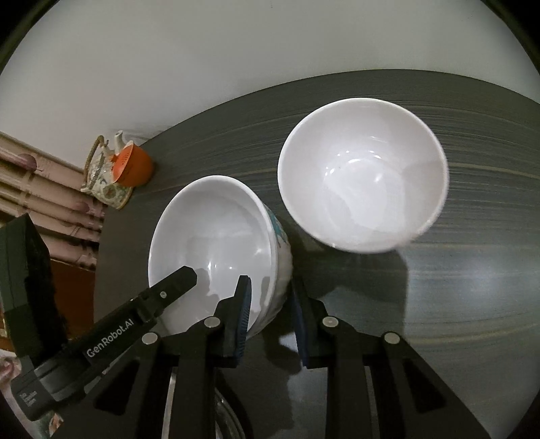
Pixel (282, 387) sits 14.8 cm from the camera.
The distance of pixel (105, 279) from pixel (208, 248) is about 40.1 cm.
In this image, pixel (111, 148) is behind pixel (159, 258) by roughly 16.6 cm.
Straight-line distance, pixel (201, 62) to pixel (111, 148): 25.4 cm.
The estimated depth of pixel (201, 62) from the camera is 21.1 cm.
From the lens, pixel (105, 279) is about 36.6 cm away.
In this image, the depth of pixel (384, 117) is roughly 11.5 cm.
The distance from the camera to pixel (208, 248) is 16.7 cm.
